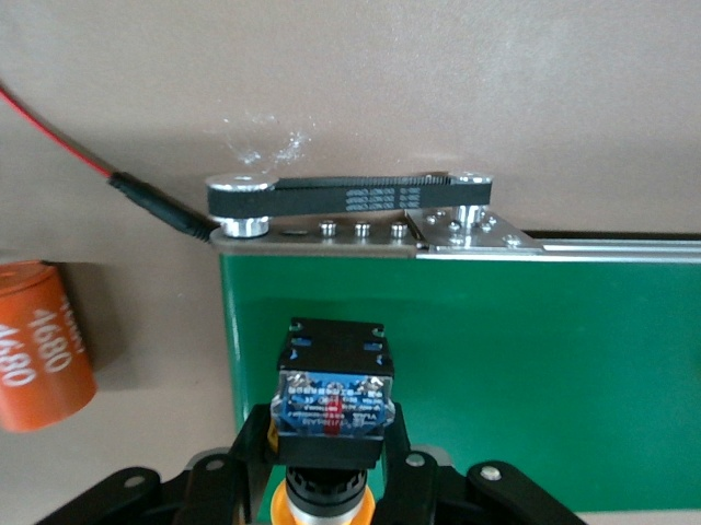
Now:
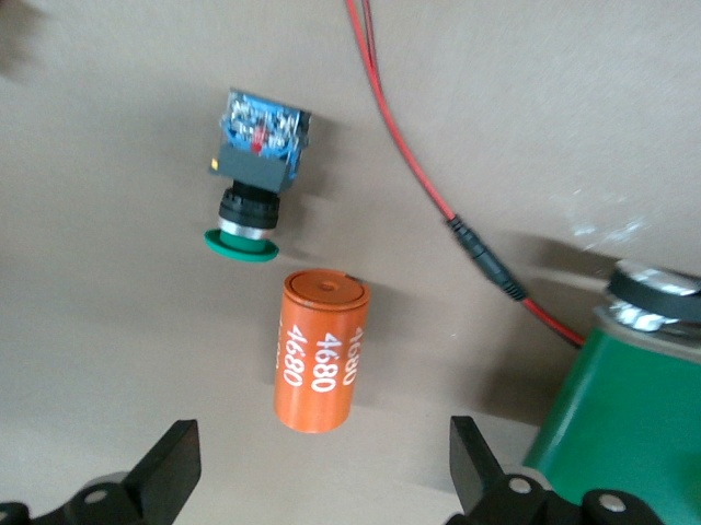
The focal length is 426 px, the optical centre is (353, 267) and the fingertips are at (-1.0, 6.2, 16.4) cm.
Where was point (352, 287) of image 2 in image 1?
[34, 271]
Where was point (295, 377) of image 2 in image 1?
out of view
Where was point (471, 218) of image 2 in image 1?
[140, 173]
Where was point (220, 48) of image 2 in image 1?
out of view
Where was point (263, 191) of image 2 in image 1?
out of view
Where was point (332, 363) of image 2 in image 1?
[17, 353]
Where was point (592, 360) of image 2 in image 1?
[226, 282]
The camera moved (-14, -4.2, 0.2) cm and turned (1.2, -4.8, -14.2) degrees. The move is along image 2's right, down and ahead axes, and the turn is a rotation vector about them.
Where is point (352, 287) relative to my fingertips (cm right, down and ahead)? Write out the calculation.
Match in image 1: (34, 271)
Lens distortion: small
Without the rotation = (34, 271) rotated by (-1.2, 4.8, 14.2) degrees = (94, 210)
Shift in x = 94 − 352 = -258 px
Pixels from centre = 94 − 353 = -259 px
Depth = (focal length × move right − pixels from centre × move ahead) / shift = (426 × (-14) − (-259) × 0.2) / (-258) = (-5964 − (-51.8)) / (-258) = -5912.2 / (-258) = 22.9 cm
Right of the camera = (x − centre x) × depth / focal length = (352 − 353) × 22.9 / 426 = -0.1 cm
Down from the camera = (y − centre y) × depth / focal length = (287 − 267) × 22.9 / 426 = 1.1 cm
From the fingertips = (right, down, depth) − fingertips = (-0.1, 1.1, 22.9) − (-1.0, 6.2, 16.4) = (0.9, -5.1, 6.5) cm
Would closing now pinch that exact spot? no
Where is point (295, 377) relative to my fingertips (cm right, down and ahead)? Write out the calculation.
Match in image 1: out of view, so can't triangulate
Estimated depth ≈ 22.3 cm
Right of the camera = (x − centre x) × depth / focal length = (295 − 353) × 22.3 / 426 = -3.0 cm
Down from the camera = (y − centre y) × depth / focal length = (377 − 267) × 22.3 / 426 = 5.8 cm
From the fingertips = (right, down, depth) − fingertips = (-3.0, 5.8, 22.3) − (-1.0, 6.2, 16.4) = (-2.0, -0.4, 5.9) cm
Would closing now pinch that exact spot? no
